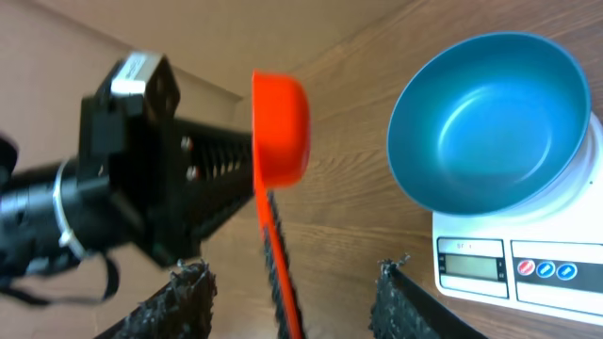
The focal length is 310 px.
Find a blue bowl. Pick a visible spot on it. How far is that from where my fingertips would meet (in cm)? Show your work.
Where the fingertips would meet: pixel (298, 280), depth ~ 9.5 cm
Blue bowl: pixel (488, 123), depth ~ 31.2 cm
Forward = object depth - fingertip depth = 31.2 - 9.5 = 21.7 cm
Right of the fingertips ~ 19.5 cm
Down from the fingertips ~ -8.0 cm
Straight-line distance = sqrt(forward**2 + right**2 + down**2) = sqrt(21.7**2 + 19.5**2 + (-8.0)**2) = 30.3 cm
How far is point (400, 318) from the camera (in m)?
0.076
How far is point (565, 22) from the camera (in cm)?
31.7
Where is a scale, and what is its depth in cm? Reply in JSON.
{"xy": [518, 257], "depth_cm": 28.3}
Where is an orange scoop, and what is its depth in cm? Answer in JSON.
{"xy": [281, 114], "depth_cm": 13.6}
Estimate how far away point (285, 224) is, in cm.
62.0
